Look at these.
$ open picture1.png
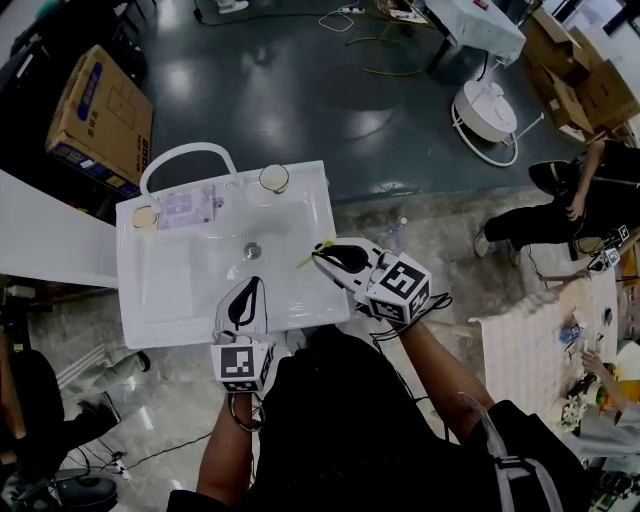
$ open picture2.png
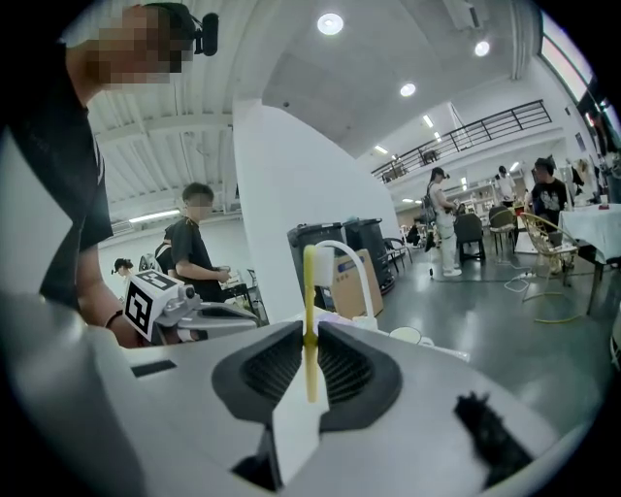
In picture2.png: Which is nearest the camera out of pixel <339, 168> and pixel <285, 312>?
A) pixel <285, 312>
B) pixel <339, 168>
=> A)
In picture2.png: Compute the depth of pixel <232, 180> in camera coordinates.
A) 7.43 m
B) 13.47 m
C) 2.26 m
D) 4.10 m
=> C)
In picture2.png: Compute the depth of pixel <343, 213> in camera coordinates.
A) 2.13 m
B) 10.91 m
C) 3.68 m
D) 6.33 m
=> A)
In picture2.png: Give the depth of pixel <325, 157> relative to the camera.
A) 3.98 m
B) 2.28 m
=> B)
